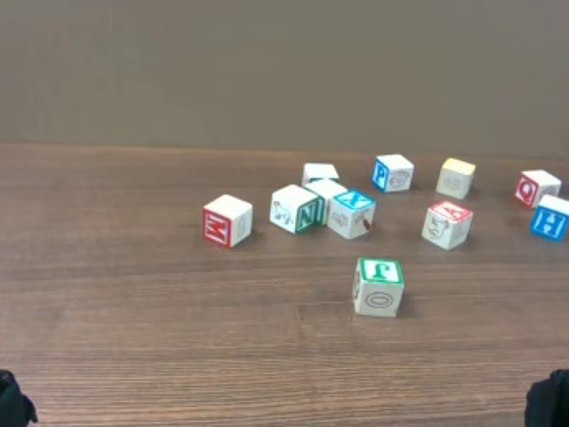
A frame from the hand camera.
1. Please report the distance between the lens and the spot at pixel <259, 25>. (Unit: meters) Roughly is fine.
0.56
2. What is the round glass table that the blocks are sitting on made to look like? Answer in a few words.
It's not glass; it's brown wood-grain.
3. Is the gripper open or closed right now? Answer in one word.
Open
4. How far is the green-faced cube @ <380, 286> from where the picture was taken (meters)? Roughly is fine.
0.37
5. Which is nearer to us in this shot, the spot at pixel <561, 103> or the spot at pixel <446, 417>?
spot at pixel <446, 417>
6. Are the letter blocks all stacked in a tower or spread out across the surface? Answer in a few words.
Spread out, not in a tower
